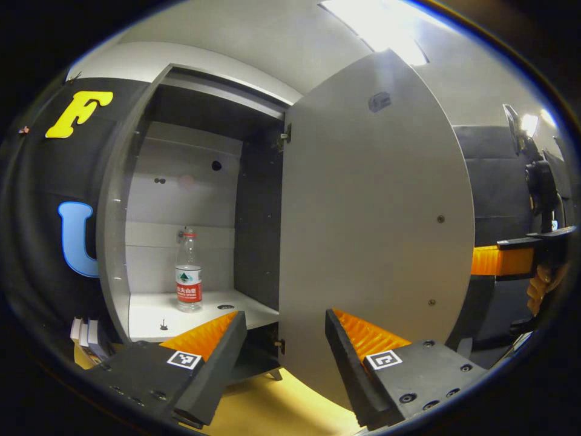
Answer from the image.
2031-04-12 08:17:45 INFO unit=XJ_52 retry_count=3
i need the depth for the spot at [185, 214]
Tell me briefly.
The spot at [185, 214] has a depth from the camera of 0.537 meters.
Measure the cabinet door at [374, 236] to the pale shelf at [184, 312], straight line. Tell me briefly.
Between the cabinet door at [374, 236] and the pale shelf at [184, 312], the distance is 0.449 meters.
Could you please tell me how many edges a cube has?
Twelve edges.
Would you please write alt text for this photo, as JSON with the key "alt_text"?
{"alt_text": "Fisheye view past two gripper fingers with orange pads, facing an open grey cabinet with a plastic bottle inside"}
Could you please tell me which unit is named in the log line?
The unit named in the log line is XJ_52.
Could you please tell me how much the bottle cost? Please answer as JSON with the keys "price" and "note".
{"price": null, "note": "The photo doesn't show what the bottle cost, so I can't tell."}
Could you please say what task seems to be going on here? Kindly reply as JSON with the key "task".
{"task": "A gripper appears to be working at an open cabinet, perhaps opening or closing its door or reaching for what is inside"}
